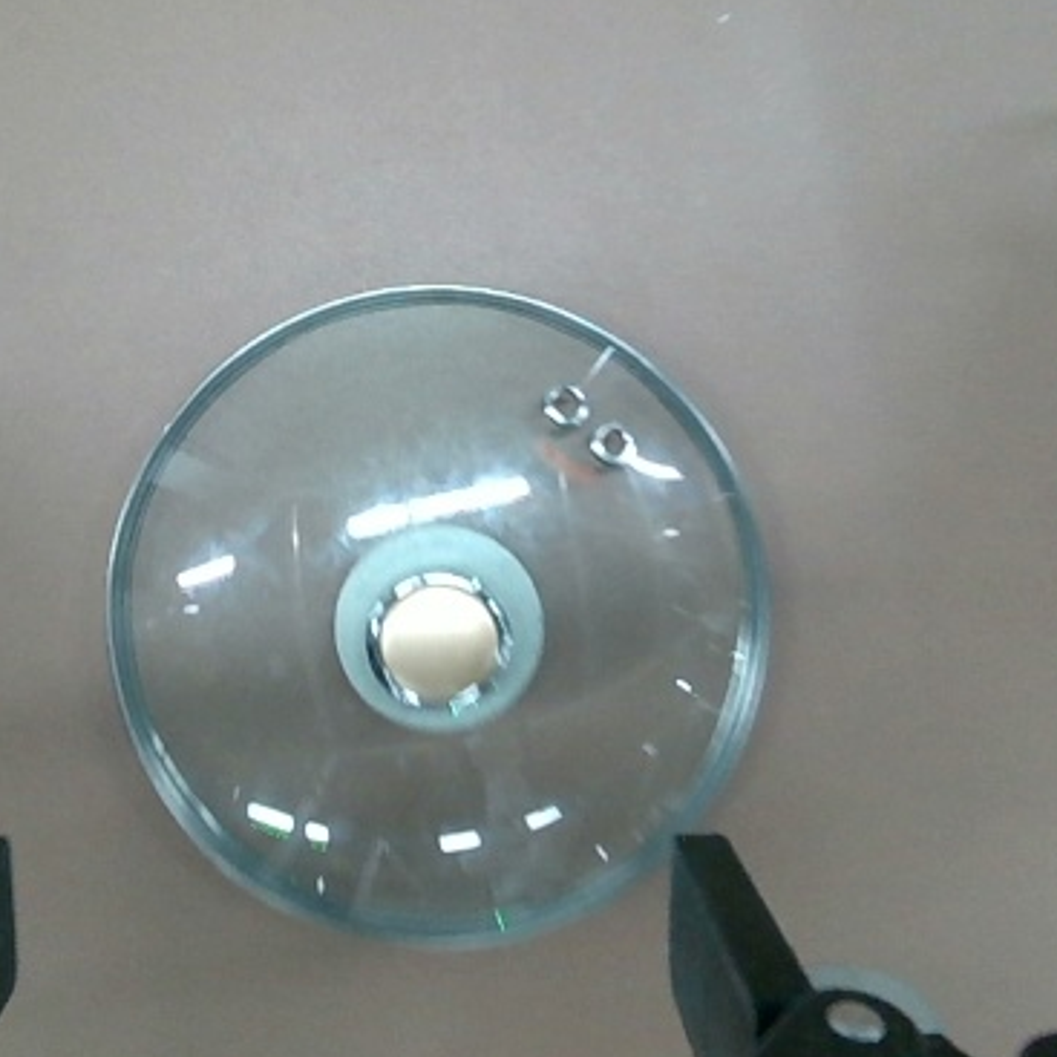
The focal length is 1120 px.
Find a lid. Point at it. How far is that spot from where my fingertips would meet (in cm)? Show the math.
Where the fingertips would meet: pixel (345, 861), depth ~ 16.4 cm
Lid: pixel (439, 612), depth ~ 37.4 cm
Forward = object depth - fingertip depth = 37.4 - 16.4 = 21.0 cm
Right of the fingertips ~ 1.8 cm
Down from the fingertips ~ -0.4 cm
Distance = sqrt(forward**2 + right**2 + down**2) = sqrt(21.0**2 + 1.8**2 + (-0.4)**2) = 21.1 cm
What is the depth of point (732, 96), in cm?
40.9
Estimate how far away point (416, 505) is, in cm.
41.1
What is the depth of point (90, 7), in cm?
41.1
